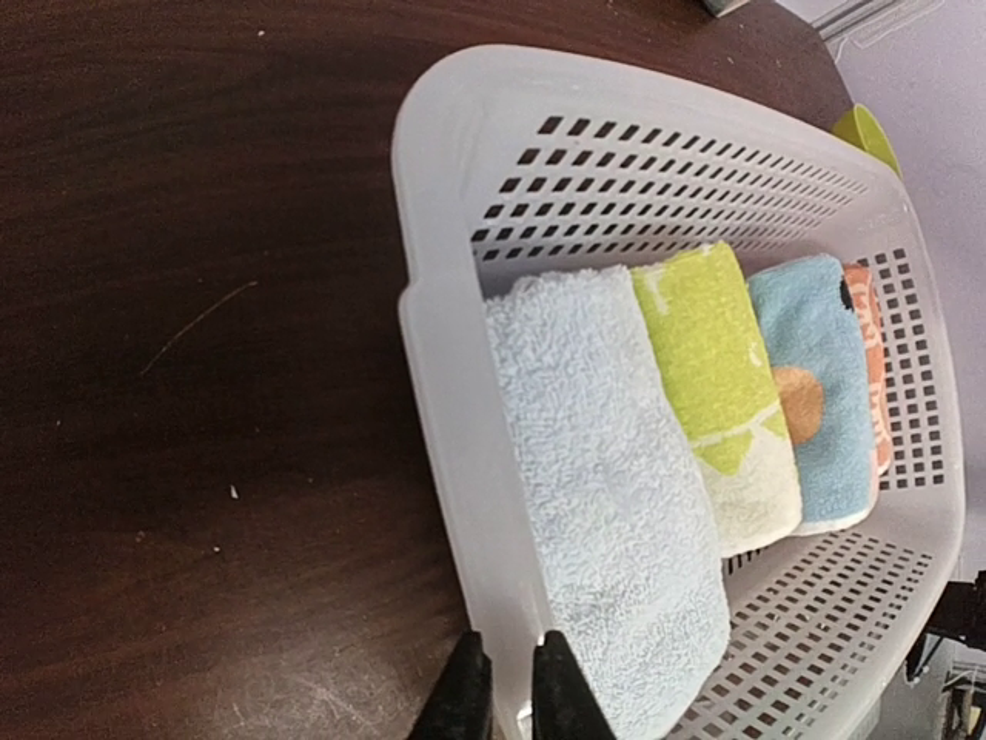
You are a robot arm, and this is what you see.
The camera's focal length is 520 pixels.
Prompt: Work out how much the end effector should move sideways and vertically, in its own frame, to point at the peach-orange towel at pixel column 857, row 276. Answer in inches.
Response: 8.0 in to the right; 1.6 in up

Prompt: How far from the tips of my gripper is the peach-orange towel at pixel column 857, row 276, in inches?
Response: 11.2 in

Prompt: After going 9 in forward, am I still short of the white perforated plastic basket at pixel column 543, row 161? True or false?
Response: false

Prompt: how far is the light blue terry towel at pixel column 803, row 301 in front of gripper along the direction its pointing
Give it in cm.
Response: 15.1 cm

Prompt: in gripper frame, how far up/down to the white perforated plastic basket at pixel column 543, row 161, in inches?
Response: 3.5 in up

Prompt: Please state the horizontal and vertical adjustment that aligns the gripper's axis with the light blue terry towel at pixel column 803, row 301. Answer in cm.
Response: 13.8 cm to the right; 3.4 cm up

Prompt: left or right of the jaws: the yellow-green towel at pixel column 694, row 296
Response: right

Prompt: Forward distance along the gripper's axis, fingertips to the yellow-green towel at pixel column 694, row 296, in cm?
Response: 12.6 cm

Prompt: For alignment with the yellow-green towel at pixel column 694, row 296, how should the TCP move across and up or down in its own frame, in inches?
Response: 2.8 in to the right; 1.6 in up

